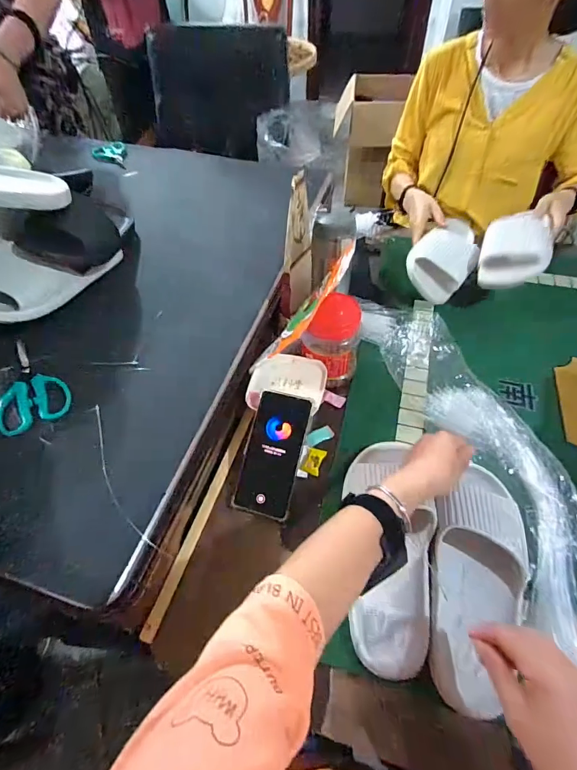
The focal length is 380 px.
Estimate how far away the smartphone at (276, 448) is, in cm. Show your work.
Edges: (289, 395), (257, 514)
Physical size across the line of sight ≈ 16.8 cm
Apparent size = √((289 − 257)² + (514 − 395)²) = 123 px
Distance from the camera = focal length × physical size ÷ apparent size = 380 × 16.8 ÷ 123 = 51.9 cm
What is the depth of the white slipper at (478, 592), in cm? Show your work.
Edges: (481, 467), (477, 720)
Physical size across the line of sight ≈ 28.3 cm
Apparent size = √((481 − 477)² + (720 − 467)²) = 253 px
Distance from the camera = focal length × physical size ÷ apparent size = 380 × 28.3 ÷ 253 = 42.5 cm
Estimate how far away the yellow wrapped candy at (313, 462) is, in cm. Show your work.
Edges: (318, 448), (307, 476)
Physical size across the line of sight ≈ 4.4 cm
Apparent size = √((318 − 307)² + (476 − 448)²) = 30 px
Distance from the camera = focal length × physical size ÷ apparent size = 380 × 4.4 ÷ 30 = 55.7 cm
